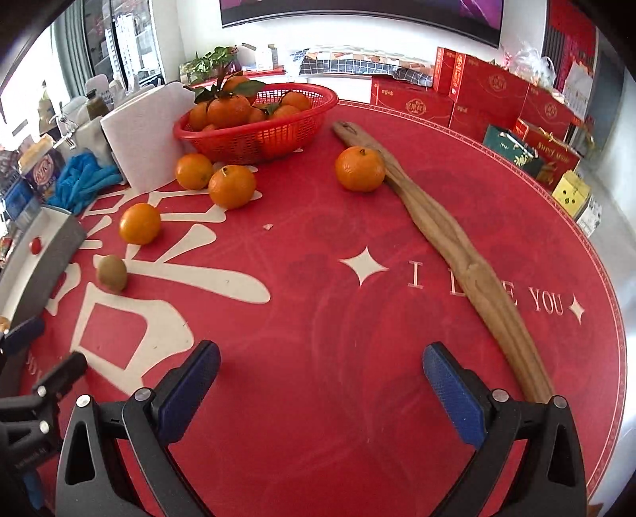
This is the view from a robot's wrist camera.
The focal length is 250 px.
Weighing the spot at (260, 174) against the spot at (164, 292) for camera distance, the nearer is the spot at (164, 292).
The vector from the spot at (366, 293) to the spot at (351, 242) has a length of 3.7 cm.
The depth at the spot at (525, 322) is 11.7 cm.
The distance from the camera to the spot at (435, 195) comes out to 18.3 cm.
From the lens, the spot at (366, 293) is about 13.4 cm away.
